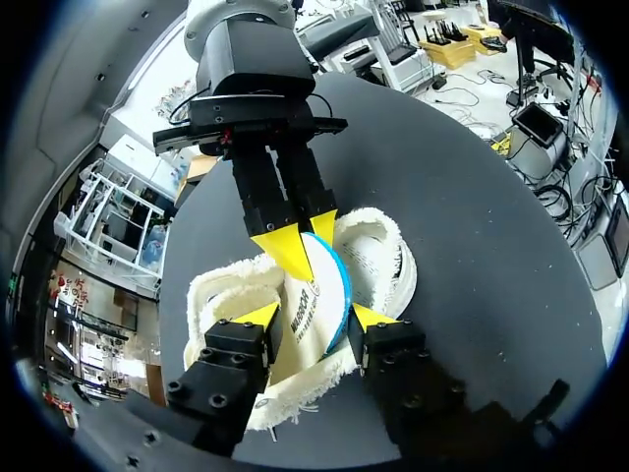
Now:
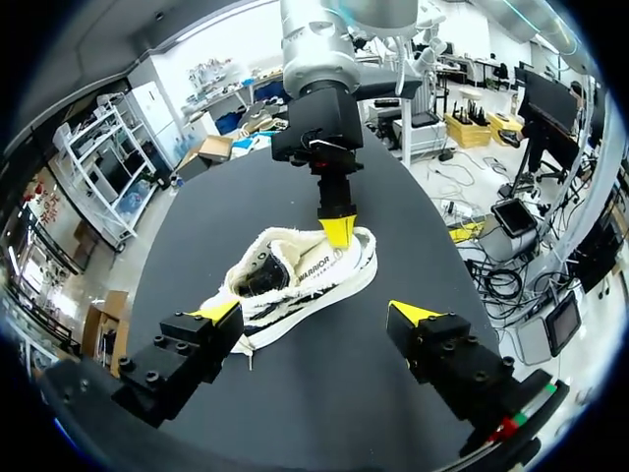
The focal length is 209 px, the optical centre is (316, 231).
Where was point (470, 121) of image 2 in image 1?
[447, 40]
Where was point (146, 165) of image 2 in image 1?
[153, 211]
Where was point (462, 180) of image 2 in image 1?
[466, 101]
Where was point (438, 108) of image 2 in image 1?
[410, 38]
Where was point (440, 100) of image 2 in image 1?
[409, 30]
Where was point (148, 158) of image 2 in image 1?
[152, 204]
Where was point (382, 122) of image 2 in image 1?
[361, 72]
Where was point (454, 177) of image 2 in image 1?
[457, 101]
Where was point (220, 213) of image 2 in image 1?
[202, 244]
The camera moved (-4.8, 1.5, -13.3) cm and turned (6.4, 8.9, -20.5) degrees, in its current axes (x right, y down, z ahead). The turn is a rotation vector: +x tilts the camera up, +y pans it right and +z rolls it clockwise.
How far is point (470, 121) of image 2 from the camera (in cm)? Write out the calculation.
Match in image 1: (447, 40)
Lens distortion: too large to triangulate
Estimated depth ≈ 144.2 cm
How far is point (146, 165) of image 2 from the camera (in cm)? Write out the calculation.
Match in image 1: (153, 211)
Lens distortion: too large to triangulate
Estimated depth ≈ 242.2 cm
